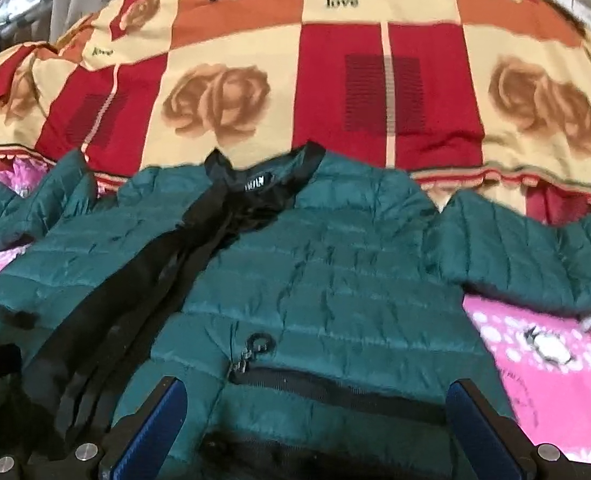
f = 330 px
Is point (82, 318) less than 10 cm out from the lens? No
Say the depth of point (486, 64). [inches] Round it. 16 in
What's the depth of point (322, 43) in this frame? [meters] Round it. 0.48 m
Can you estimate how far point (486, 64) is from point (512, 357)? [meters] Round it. 0.45 m
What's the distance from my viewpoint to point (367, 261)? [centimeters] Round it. 28 cm
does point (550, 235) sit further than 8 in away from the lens Yes
